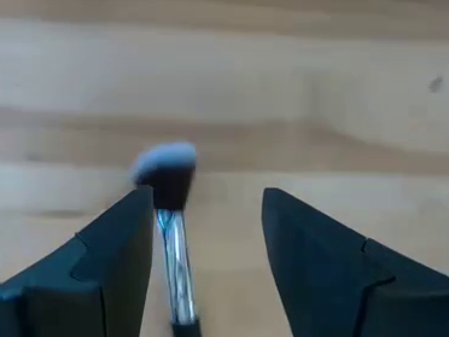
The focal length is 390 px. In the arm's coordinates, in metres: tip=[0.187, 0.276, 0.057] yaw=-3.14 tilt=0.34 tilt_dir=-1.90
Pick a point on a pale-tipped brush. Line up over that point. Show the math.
Pale-tipped brush: at (171, 221)
Where the gripper would land: (190, 185)
Offset right in the picture ≈ -0.008 m
Offset up in the picture ≈ -0.015 m
Picture right, in the arm's axes = (cos(yaw), sin(yaw)) = (cos(-3.14), sin(-3.14)) = (-1.000, -0.002)
Picture up, in the arm's axes = (-sin(yaw), cos(yaw)) = (0.002, -1.000)
Move = offset right · picture right + offset up · picture up = -0.008 · (-1.000, -0.002) + (-0.015) · (0.002, -1.000) = (0.008, 0.015) m
Target = tip + move = (0.187, 0.276) + (0.008, 0.015) = (0.195, 0.291) m
Length of the move = √(0.008² + 0.015²) = 0.017 m
Lined up before moving (within 0.02 m)? 0.017 < 0.02, so yes
